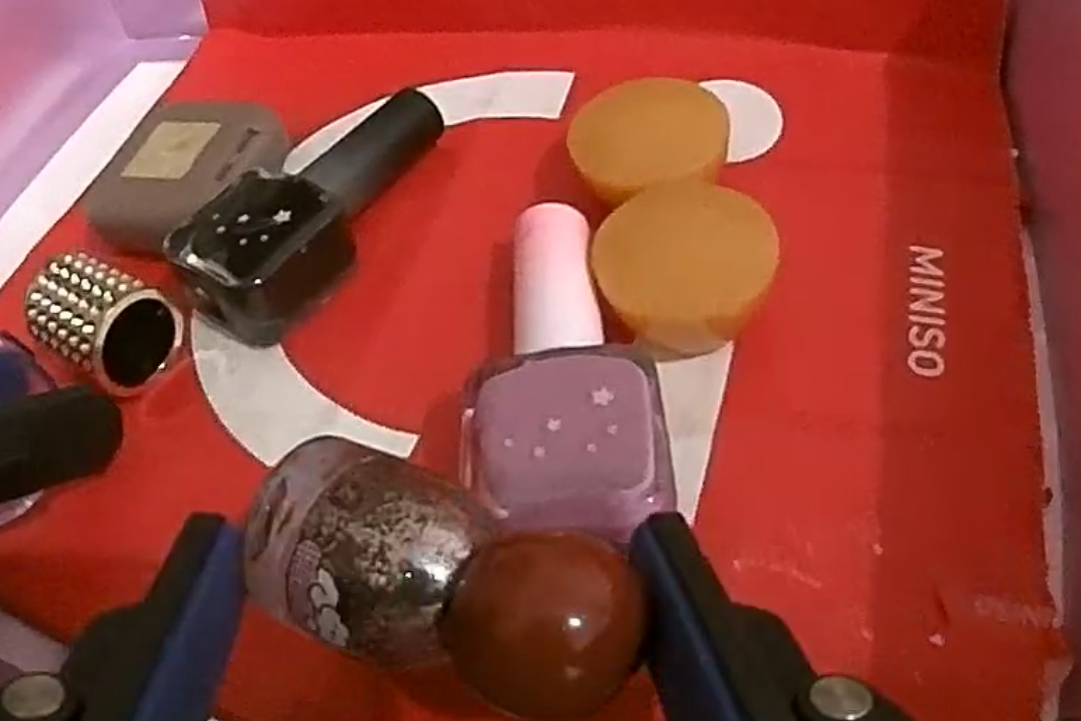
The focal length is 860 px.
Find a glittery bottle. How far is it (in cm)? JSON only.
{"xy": [368, 561], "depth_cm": 11.0}
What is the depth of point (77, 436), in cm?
15.3
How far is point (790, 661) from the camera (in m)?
0.080
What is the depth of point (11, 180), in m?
0.265
